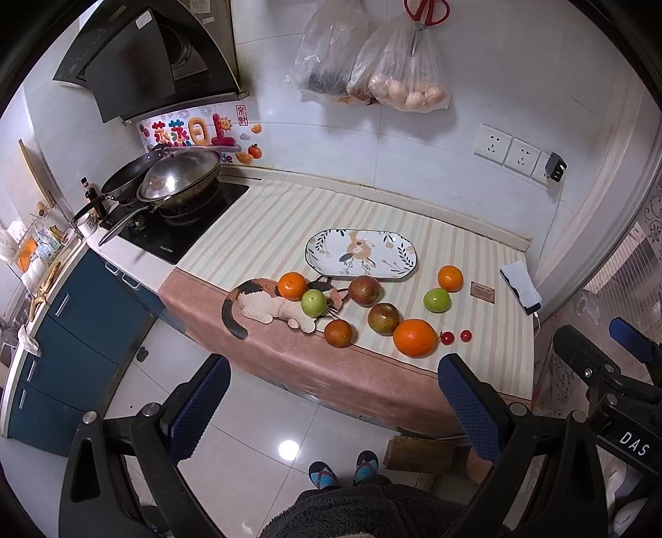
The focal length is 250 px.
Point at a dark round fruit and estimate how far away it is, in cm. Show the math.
Pixel: (339, 332)
Edge pixels: (324, 333), (353, 333)
Size in pixels = 353 - 324 = 29 px
Physical size ≈ 5.6 cm
Distance = focal length · physical size / size in pixels = 250 · 5.6 / 29 = 48.3 cm
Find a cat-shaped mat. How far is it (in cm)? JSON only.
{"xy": [269, 304], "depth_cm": 56.8}
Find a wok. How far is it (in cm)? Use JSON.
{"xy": [178, 178], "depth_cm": 62.3}
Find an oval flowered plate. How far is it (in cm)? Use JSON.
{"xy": [360, 253], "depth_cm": 65.0}
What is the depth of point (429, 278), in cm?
61.1
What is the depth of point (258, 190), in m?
0.847
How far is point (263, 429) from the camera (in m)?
1.047
